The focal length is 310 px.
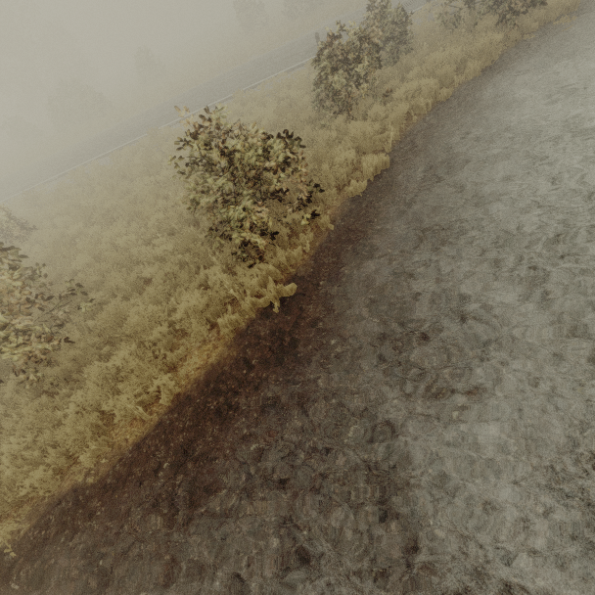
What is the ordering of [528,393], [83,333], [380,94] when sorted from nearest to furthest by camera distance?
[528,393] < [83,333] < [380,94]

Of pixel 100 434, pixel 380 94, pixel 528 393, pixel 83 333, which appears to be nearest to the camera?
pixel 528 393

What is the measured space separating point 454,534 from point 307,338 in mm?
2747

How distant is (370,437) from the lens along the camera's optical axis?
11.8ft

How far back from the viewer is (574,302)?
154 inches

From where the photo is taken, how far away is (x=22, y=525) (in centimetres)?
412

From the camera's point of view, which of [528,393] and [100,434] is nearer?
[528,393]

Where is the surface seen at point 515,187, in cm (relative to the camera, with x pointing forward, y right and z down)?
(551, 380, -193)

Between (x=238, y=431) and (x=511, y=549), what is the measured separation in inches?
118

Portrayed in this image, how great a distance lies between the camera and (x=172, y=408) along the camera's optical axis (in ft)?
15.4

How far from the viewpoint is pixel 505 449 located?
317 centimetres

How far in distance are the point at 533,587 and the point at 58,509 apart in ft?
17.9

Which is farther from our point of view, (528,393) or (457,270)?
(457,270)

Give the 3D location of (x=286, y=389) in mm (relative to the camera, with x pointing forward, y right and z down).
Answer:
(4331, -159, 1263)

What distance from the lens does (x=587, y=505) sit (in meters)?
2.75

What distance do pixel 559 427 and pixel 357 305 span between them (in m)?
2.66

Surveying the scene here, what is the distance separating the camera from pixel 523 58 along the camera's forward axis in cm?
853

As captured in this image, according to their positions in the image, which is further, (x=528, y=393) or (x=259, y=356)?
(x=259, y=356)

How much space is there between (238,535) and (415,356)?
290 cm

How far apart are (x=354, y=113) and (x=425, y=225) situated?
5378mm

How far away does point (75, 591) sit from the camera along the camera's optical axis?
354cm

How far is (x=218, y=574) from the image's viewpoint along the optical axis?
10.6 feet
